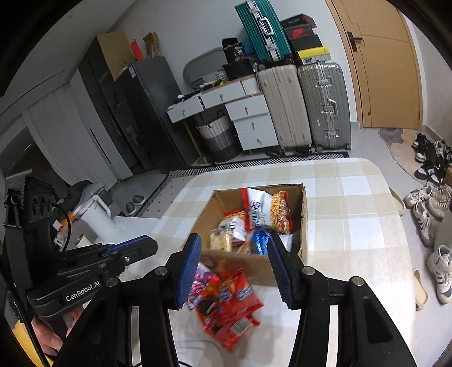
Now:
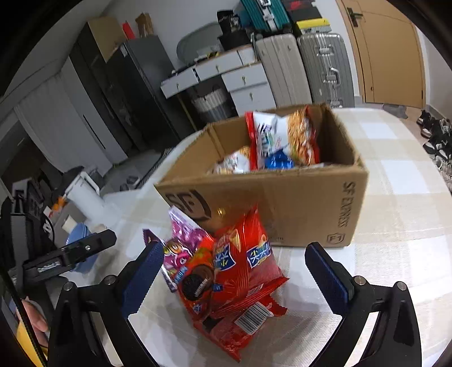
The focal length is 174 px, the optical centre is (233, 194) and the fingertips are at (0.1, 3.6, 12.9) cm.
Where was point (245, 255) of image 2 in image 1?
[236, 294]
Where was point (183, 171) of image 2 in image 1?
[198, 229]
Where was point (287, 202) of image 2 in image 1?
[261, 268]
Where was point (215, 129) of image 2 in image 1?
[220, 195]
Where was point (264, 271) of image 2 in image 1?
[248, 301]
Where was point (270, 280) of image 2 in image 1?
[251, 306]
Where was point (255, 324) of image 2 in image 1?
[242, 329]
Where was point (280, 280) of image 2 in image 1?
[258, 306]
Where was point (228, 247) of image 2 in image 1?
[227, 289]
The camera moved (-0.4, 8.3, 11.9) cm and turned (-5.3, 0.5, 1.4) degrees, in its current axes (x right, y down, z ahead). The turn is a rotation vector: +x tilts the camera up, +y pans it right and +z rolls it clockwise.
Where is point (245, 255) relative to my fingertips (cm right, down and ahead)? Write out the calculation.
Same point in image 1: (236, 294)
Lens distortion: too large to triangulate
Depth ≈ 14.1 cm
Right of the camera ≈ 1.1 cm
Down from the camera ≈ 5.1 cm
Offset = (right, down, depth) − fingertips = (1.1, 5.1, 14.1) − (0.1, 3.6, 12.9) = (1.0, 1.5, 1.2) cm
Between the fingers? maybe
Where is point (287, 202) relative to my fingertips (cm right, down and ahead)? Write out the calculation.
Same point in image 1: (261, 268)
Lens distortion: too large to triangulate
Depth ≈ 14.5 cm
Right of the camera ≈ 4.7 cm
Down from the camera ≈ 0.7 cm
Offset = (right, down, depth) − fingertips = (4.7, 0.7, 14.5) − (0.1, 3.6, 12.9) = (4.6, -2.9, 1.6) cm
Between the fingers? no
